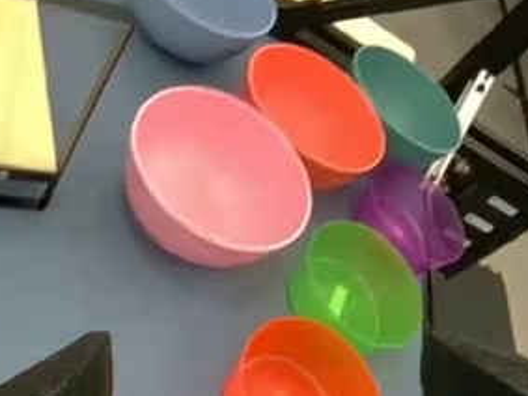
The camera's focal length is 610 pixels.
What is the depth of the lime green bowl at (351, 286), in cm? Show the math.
Real size ≈ 11.2 cm
Opposite edges: (307, 256), (420, 321)
Size in the image = √((420 - 307)² + (321 - 256)²) = 130 px
Depth = focal length · real size / size in the image = 610 · 11.2 / 130 = 52.6 cm
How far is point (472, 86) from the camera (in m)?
0.719
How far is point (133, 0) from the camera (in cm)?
56.2
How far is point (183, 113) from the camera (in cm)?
47.7
